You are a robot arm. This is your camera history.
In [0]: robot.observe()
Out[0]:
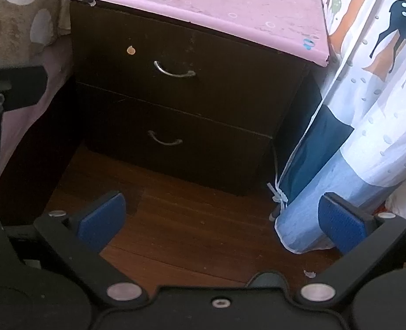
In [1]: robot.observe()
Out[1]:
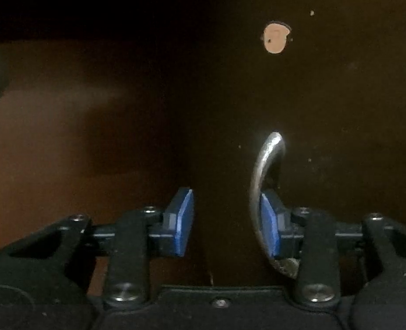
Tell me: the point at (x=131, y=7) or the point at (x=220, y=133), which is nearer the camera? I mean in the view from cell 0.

point at (x=131, y=7)

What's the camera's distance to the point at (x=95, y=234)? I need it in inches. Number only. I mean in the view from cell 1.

3.9

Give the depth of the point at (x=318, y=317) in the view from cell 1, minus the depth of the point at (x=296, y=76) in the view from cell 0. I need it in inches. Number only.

-18.1

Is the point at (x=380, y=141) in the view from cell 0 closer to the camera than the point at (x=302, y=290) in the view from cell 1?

no

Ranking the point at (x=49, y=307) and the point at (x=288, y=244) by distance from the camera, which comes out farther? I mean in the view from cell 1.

point at (x=288, y=244)

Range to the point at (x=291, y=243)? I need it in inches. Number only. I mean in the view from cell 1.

4.3

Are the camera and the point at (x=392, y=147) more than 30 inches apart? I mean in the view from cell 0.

no

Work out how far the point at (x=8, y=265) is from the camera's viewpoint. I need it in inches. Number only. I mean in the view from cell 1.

2.6

